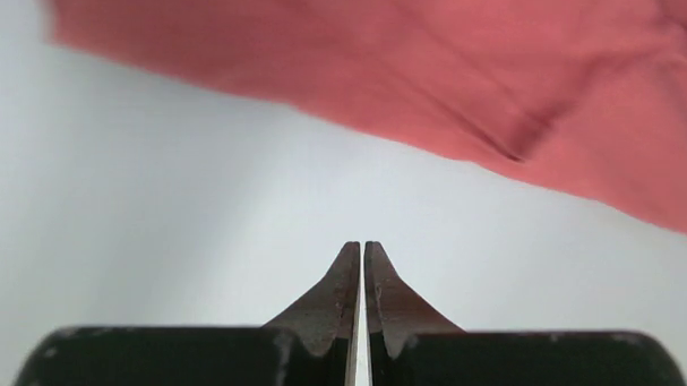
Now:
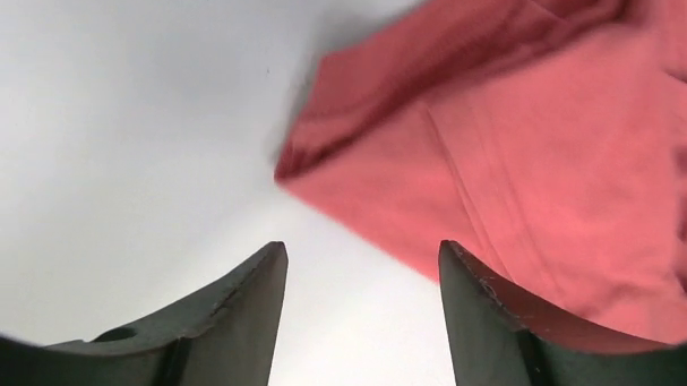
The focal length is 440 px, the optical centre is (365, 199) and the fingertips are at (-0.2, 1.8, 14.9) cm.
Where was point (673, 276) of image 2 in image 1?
[662, 20]
